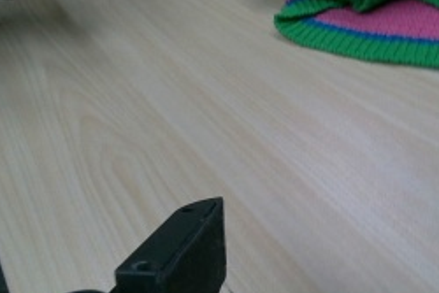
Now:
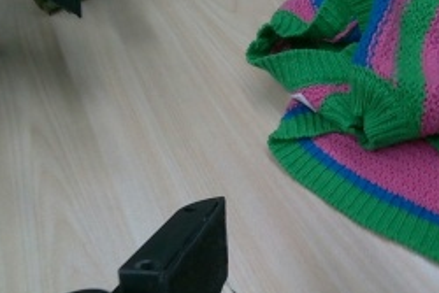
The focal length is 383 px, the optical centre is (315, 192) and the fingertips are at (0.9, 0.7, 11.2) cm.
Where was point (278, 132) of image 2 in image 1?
[282, 13]
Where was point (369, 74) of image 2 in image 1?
out of view
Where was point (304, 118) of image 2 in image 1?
[303, 3]
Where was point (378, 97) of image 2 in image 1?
out of view
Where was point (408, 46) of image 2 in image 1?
out of view
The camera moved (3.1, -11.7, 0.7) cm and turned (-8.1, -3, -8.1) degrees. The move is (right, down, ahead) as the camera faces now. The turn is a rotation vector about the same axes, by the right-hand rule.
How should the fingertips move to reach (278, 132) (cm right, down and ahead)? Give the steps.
Match in image 1: (282, 13)
Lens distortion: small
Without the rotation = (282, 13) rotated by (8.1, 3, 8.1) degrees = (332, -59)
Disparity in y = -59 - 132 = -191 px
Pixels from centre = -59 - 192 = -251 px
Depth = (focal length * move down - pixels from centre * move ahead) / disparity = (383 * (-11.7) - (-251) * 0.7) / (-191) = (-4481.1 - (-175.7)) / (-191) = -4305.4 / (-191) = 22.5 cm
Right of the camera = (x - centre x) * depth / focal length = (278 - 315) * 22.5 / 383 = -2.2 cm
Down from the camera = (y - centre y) * depth / focal length = (132 - 192) * 22.5 / 383 = -3.5 cm
From the fingertips = (right, down, depth) - fingertips = (-2.2, -3.5, 22.5) - (0.9, 0.7, 11.2) = (-3.1, -4.2, 11.3) cm
If I closed now, would that point be between the fingertips? no
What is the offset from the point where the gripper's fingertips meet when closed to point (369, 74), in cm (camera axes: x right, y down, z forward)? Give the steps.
Match in image 1: out of view, so can't triangulate
Estimated depth: about 18.3 cm
Right of the camera = (x - centre x) * depth / focal length = (369 - 315) * 18.3 / 383 = 2.6 cm
Down from the camera = (y - centre y) * depth / focal length = (74 - 192) * 18.3 / 383 = -5.6 cm
From the fingertips = (right, down, depth) - fingertips = (2.6, -5.6, 18.3) - (0.9, 0.7, 11.2) = (1.7, -6.3, 7.1) cm
If I closed now, would that point be between the fingertips? no
